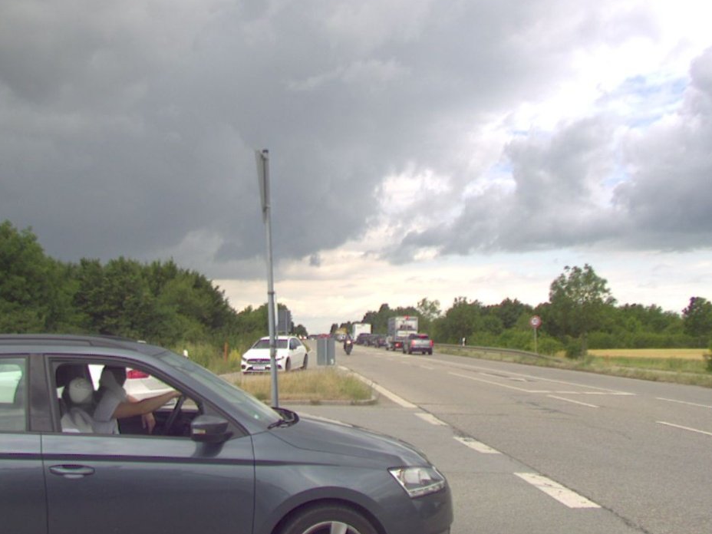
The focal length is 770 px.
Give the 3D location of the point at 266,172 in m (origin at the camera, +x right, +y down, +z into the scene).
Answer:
(-0.96, -0.97, 8.14)

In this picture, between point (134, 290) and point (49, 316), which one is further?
point (134, 290)

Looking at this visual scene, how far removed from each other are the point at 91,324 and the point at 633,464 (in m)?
37.5

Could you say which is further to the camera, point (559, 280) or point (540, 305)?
point (559, 280)

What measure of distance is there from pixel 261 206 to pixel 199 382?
4.30 meters

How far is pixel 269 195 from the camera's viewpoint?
26.4 feet

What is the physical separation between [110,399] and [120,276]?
4001 centimetres

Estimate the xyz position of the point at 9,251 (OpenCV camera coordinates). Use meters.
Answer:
(-16.79, -0.79, 35.49)

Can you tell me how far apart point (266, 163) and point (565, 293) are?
161 feet

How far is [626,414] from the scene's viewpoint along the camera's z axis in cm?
1534

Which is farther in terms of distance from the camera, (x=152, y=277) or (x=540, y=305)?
(x=152, y=277)

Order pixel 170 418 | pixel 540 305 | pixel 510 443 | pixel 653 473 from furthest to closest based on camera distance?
pixel 540 305 > pixel 510 443 > pixel 653 473 > pixel 170 418

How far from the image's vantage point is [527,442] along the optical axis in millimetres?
10910

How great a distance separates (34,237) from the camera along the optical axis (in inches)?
1463

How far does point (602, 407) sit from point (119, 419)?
14175 millimetres

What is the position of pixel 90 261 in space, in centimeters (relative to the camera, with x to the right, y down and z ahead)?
(-1518, -37, 4241)

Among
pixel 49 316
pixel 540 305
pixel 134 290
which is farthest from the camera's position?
pixel 540 305

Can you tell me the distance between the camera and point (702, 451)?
10398mm

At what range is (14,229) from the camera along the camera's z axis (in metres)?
37.4

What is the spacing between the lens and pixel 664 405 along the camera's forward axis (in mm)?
18112

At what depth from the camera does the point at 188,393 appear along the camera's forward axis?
15.5ft

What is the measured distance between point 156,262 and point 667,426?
159 feet

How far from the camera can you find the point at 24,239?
122 ft
